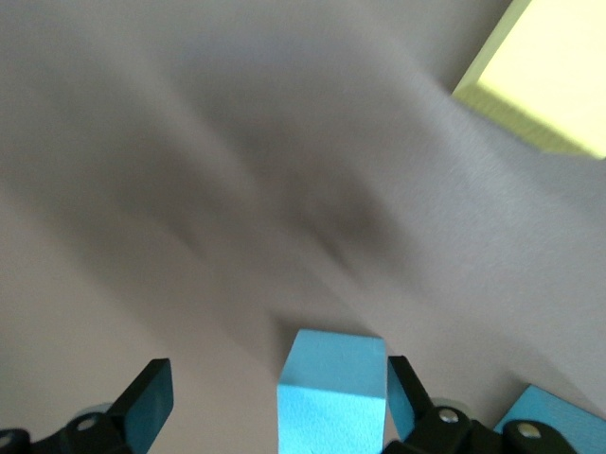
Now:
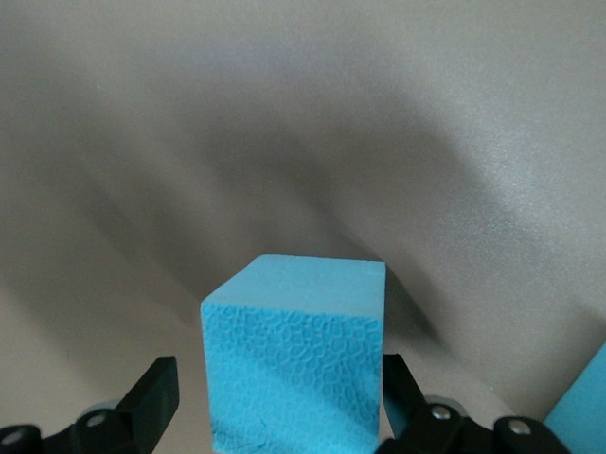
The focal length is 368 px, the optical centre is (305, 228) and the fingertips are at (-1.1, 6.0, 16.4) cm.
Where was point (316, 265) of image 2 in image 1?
[339, 343]
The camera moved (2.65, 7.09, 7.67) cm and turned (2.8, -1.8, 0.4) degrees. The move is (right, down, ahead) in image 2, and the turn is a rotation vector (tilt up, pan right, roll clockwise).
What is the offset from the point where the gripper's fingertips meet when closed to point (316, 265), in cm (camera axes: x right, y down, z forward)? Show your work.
In image 1: (339, 343)
Lens distortion: small
Corrected for the turn = (339, 343) rotated by (-2.8, 1.8, -0.4) degrees = (352, 363)
Disparity in y = 363 - 265 = 98 px
Pixels from centre = 363 - 228 = 135 px
Depth = (focal length * move down - pixels from centre * move ahead) / disparity = (368 * 7.09 - 135 * 7.67) / 98 = (2609.12 - 1035.45) / 98 = 1573.67 / 98 = 16.1 cm
Right of the camera = (x - centre x) * depth / focal length = (316 - 305) * 16.1 / 368 = 0.5 cm
Down from the camera = (y - centre y) * depth / focal length = (265 - 228) * 16.1 / 368 = 1.6 cm
Offset = (right, down, depth) - fingertips = (0.5, 1.6, 16.1) - (-1.1, 6.0, 16.4) = (1.6, -4.4, -0.3) cm
Between the fingers? no
